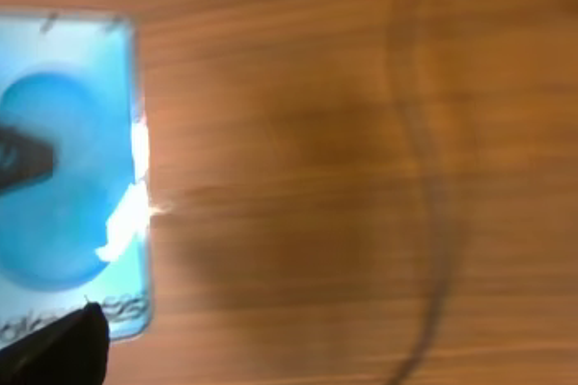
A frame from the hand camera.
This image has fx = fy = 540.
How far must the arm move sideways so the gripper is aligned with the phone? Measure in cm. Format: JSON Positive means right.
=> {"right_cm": -12.6}
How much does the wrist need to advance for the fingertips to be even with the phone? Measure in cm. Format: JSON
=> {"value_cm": 10.9}
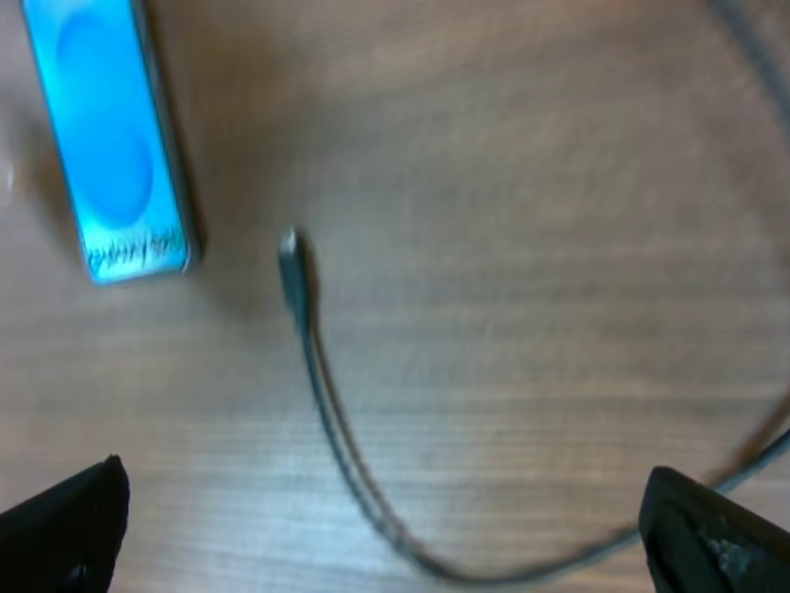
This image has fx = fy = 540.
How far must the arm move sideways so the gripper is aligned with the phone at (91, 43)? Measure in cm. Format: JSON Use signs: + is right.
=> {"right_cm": -13.1}
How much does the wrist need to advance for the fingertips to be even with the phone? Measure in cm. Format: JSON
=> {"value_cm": 18.6}
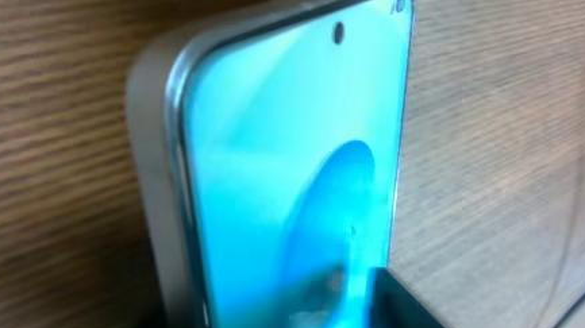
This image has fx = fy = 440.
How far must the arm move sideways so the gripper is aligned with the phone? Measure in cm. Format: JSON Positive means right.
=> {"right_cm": -0.2}
